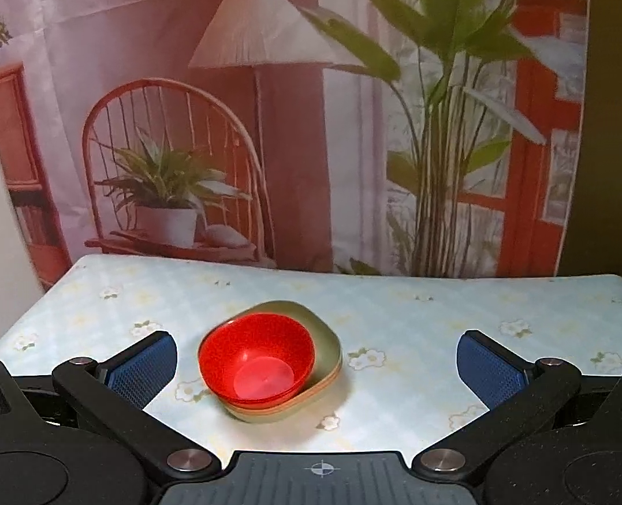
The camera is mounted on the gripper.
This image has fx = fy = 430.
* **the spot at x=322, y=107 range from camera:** 634 mm.
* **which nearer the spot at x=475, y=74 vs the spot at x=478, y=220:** The spot at x=475, y=74.
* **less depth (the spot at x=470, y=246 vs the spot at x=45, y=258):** The spot at x=470, y=246.
